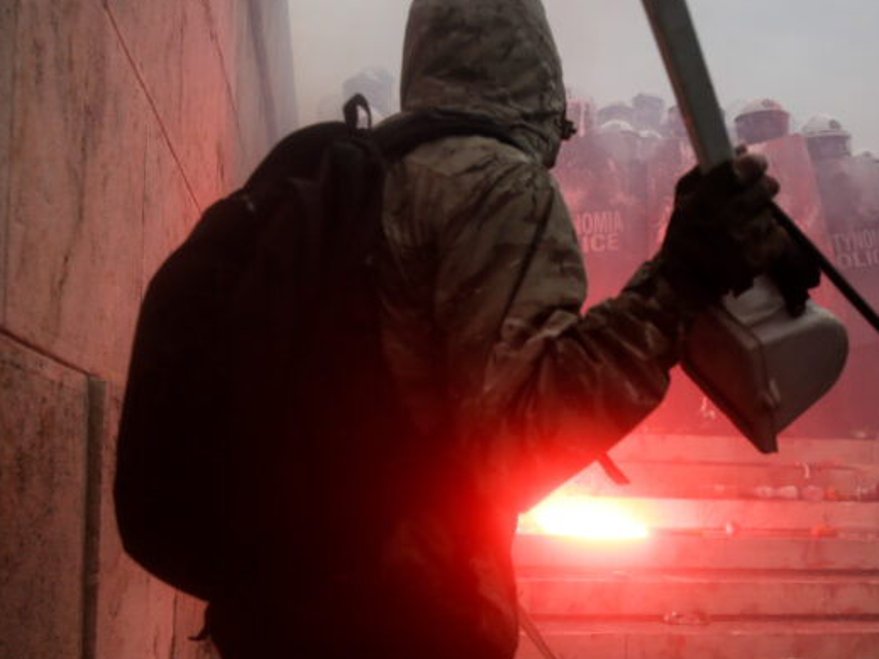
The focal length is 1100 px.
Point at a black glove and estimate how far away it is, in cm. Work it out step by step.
Position in the image: (730, 238)
Edges: (678, 187), (803, 304)
Span in pixels = sqrt((803 - 678)^2 + (304 - 187)^2) = 171 px
Physical span ≈ 17.7 cm
Depth = focal length * physical span / span in pixels = 1100 * 17.7 / 171 = 113.9 cm
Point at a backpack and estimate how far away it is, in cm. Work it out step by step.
Position in the image: (273, 371)
Edges: (207, 597), (356, 99)
Span in pixels = sqrt((356 - 207)^2 + (597 - 99)^2) = 520 px
Physical span ≈ 52.9 cm
Depth = focal length * physical span / span in pixels = 1100 * 52.9 / 520 = 111.9 cm
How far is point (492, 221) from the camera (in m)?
1.16
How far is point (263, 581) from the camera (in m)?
1.12
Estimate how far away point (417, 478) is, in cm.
115.9
